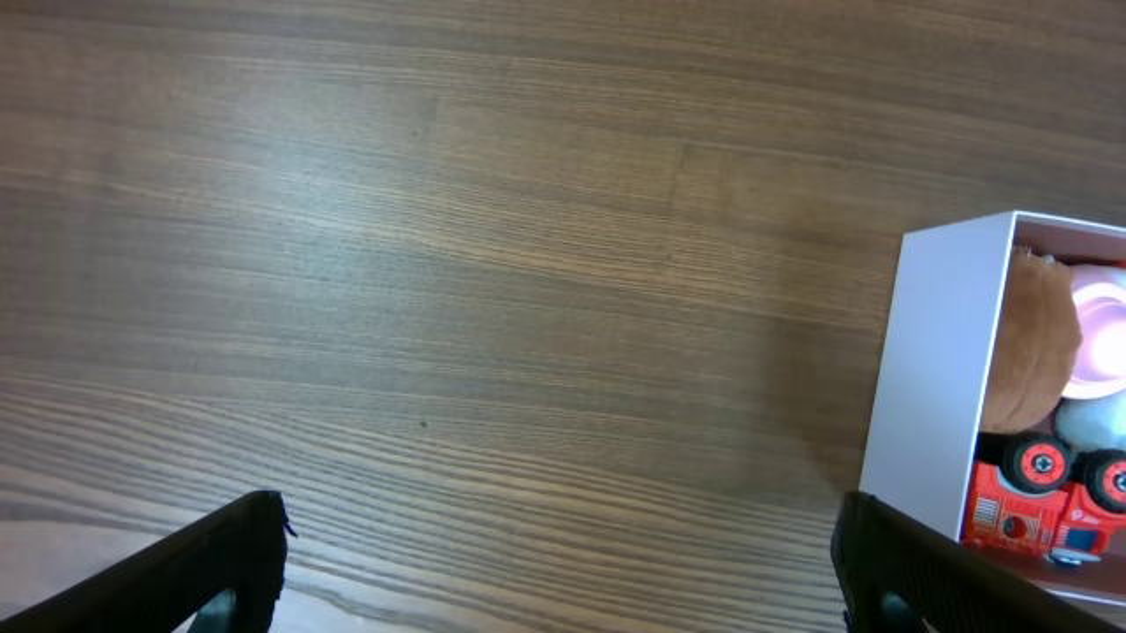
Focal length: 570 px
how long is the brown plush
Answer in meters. About 0.093 m.
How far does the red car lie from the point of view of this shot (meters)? About 0.320 m.
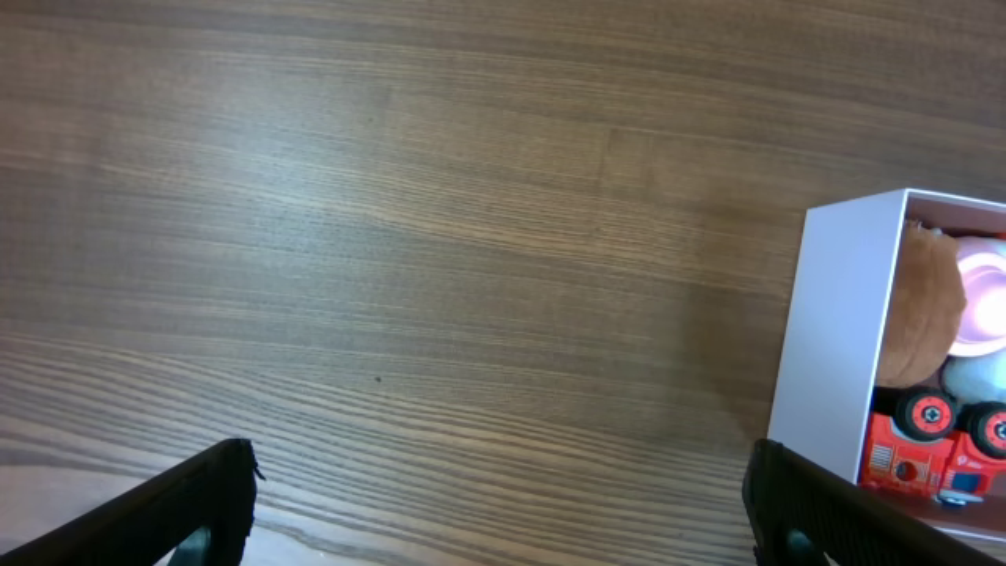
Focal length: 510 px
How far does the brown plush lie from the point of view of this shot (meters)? About 0.292 m.
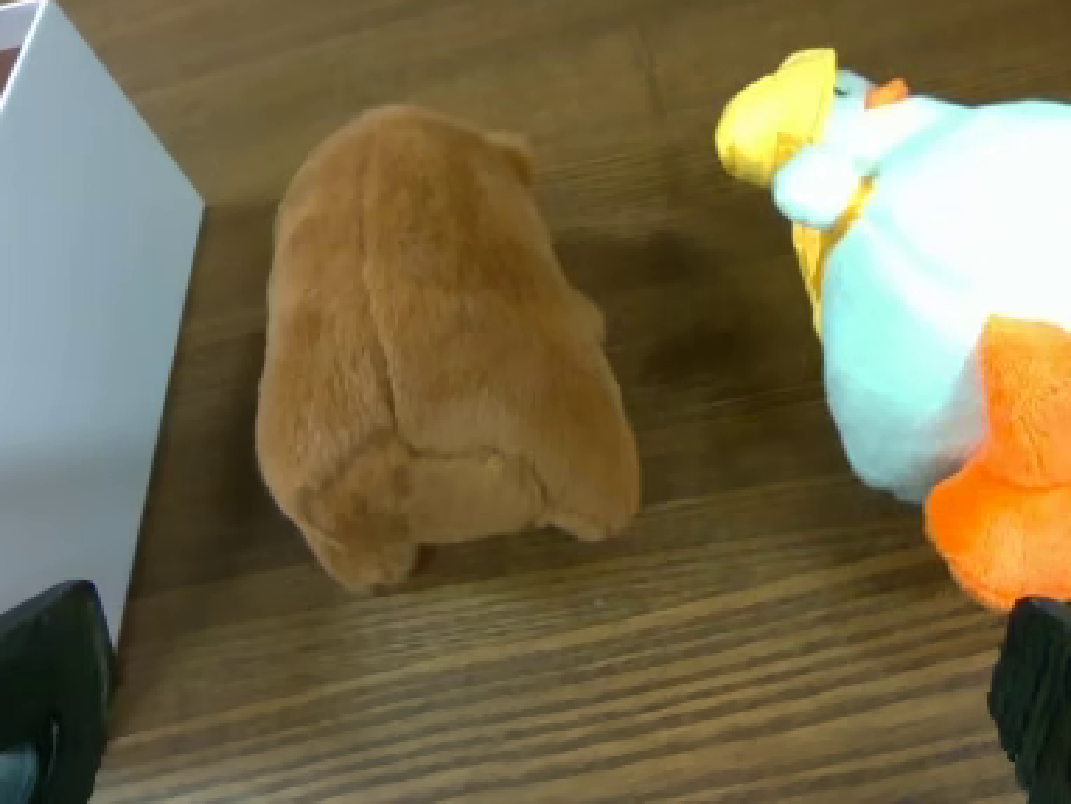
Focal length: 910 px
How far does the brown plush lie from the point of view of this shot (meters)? About 0.177 m.
